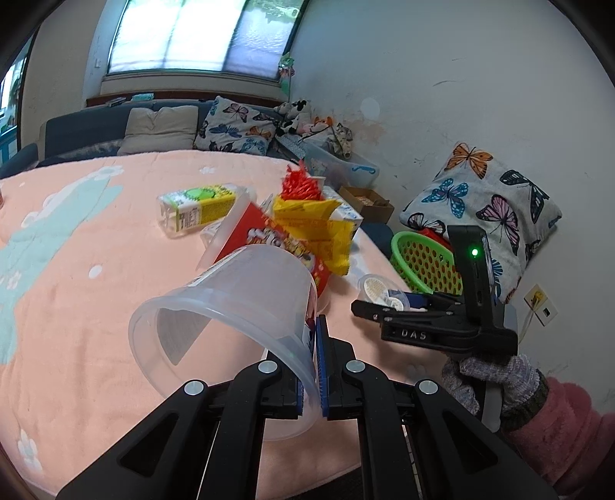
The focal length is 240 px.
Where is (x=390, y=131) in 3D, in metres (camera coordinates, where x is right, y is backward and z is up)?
(0.492, -1.178, 0.765)

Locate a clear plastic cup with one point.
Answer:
(230, 303)

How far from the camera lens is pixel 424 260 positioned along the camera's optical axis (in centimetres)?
58.8

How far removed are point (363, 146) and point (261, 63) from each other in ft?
6.04

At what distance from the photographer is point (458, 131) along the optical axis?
2.734 ft

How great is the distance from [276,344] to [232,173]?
0.51 metres

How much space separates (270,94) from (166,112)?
4.342 feet

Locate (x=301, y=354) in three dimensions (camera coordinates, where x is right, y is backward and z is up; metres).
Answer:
(-0.002, -0.086, -0.035)

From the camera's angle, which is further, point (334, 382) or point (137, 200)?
point (137, 200)

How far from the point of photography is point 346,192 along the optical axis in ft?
3.94

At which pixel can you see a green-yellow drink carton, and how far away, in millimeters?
[196, 207], 287 millimeters

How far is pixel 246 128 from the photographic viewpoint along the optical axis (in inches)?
63.32

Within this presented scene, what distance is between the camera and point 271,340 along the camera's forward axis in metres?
0.08

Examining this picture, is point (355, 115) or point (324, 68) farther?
point (324, 68)

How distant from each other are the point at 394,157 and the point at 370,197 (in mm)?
283

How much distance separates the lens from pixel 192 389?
2.49 inches

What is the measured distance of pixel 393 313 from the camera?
0.19 metres

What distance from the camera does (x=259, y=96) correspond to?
6.511 ft
